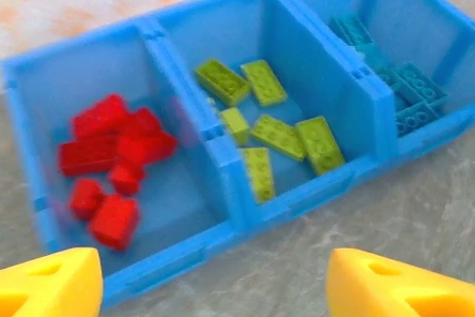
[request] When shrinking the frame from the right edge only, which survives the crop longest, the red legos at 111,160 or the yellow-green legos at 277,135?
[A] the red legos
[B] the yellow-green legos
[reply] A
[request] To have a horizontal scan of the image reach the yellow-green legos at 277,135 before the red legos at 111,160, should it begin at the left or right edge?
[A] right
[B] left
[reply] A
